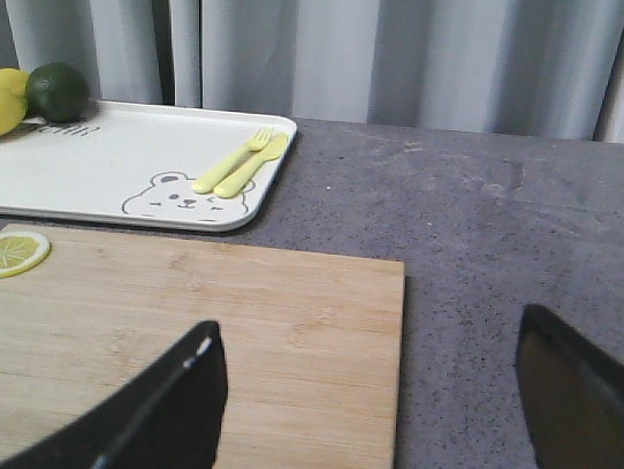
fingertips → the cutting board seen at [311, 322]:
27.5 cm
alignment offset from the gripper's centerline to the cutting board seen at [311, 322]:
left by 4.1 cm, down by 14.1 cm
